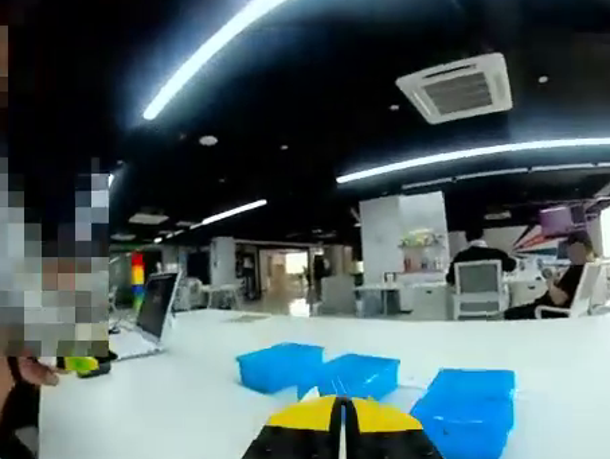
By my estimate, pixel x=235, y=125 is 3.0 metres from the camera.
Pixel x=367, y=341 sits 0.8 metres from the camera.
Of pixel x=569, y=172 and pixel x=456, y=370, nearest the camera position is pixel x=456, y=370.
Pixel x=458, y=378 sits 0.4 metres from the camera.
The segment joining pixel x=569, y=172 and pixel x=456, y=370 has a length of 5.4 metres.
